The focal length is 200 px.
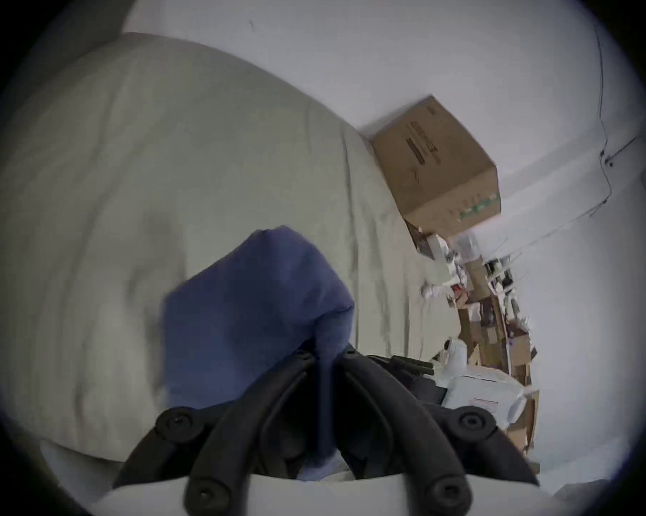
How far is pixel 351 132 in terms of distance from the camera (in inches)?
39.53

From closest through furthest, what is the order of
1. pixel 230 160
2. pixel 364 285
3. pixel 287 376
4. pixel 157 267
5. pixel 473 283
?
pixel 287 376 → pixel 157 267 → pixel 230 160 → pixel 364 285 → pixel 473 283

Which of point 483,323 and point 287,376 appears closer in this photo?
point 287,376

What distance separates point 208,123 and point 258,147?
0.442 feet

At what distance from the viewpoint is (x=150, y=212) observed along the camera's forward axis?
0.702 feet

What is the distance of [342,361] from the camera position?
0.287ft

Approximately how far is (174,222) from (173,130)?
21.3 centimetres

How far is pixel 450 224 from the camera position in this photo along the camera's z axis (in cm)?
96.3

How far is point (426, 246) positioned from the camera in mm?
1044

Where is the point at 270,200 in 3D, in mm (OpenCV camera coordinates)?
(-104, -115, 386)

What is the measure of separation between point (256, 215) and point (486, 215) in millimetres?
1196

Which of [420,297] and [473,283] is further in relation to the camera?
[473,283]

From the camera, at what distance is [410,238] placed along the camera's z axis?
0.901 m

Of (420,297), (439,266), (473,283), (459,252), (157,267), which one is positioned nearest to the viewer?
(157,267)

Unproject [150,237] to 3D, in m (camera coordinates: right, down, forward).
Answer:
(-0.230, -0.028, 0.207)

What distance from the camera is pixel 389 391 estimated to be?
0.199 ft

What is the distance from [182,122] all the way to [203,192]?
0.195 metres

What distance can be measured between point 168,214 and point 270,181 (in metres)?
0.224

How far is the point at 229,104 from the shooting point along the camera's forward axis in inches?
15.90

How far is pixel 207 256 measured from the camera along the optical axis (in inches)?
10.20

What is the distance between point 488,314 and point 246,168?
7.163 ft

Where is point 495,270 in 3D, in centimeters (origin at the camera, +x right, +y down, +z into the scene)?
(211.3, 15.6, 189.9)

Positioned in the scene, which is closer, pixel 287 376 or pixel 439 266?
pixel 287 376
